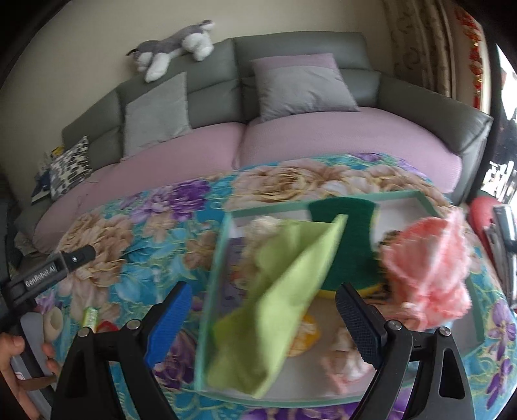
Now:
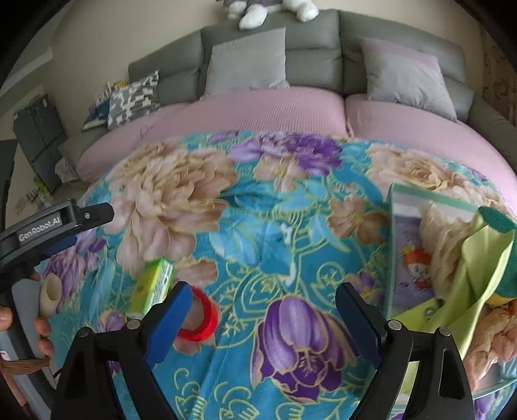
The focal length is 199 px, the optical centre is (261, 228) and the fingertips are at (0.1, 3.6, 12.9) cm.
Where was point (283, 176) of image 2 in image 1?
[160, 229]
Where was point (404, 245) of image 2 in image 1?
[234, 264]
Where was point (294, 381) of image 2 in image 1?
[165, 376]
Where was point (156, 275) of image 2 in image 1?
[86, 319]
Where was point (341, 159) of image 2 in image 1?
[205, 199]
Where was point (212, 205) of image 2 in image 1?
[117, 263]
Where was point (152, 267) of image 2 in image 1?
[85, 313]
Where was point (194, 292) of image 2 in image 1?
[108, 325]
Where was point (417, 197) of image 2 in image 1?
[254, 216]
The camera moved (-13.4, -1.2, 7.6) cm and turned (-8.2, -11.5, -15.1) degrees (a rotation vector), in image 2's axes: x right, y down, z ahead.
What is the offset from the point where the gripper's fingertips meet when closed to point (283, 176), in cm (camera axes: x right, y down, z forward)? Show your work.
Same point in image 1: (160, 229)
Lens distortion: too large to triangulate
Depth by eye ≈ 27.6 cm
Right of the camera = (x - centre x) × depth / focal length = (283 - 261) × 27.6 / 199 = 3.1 cm
Down from the camera = (y - centre y) × depth / focal length = (176 - 228) × 27.6 / 199 = -7.2 cm
Offset = (right, down, depth) - fingertips = (3.1, -7.2, 27.6) - (0.1, 3.6, 12.9) = (3.0, -10.8, 14.7) cm
Would closing now pinch that exact spot? no
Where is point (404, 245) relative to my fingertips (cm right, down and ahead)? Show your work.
Same point in image 1: (234, 264)
Lens distortion: too large to triangulate
Depth by eye ≈ 16.3 cm
Right of the camera ≈ 14.4 cm
Down from the camera ≈ 1.7 cm
Offset = (right, down, depth) - fingertips = (14.4, 1.7, 16.3) - (0.1, 3.6, 12.9) = (14.3, -1.9, 3.4) cm
Would closing now pinch that exact spot? no
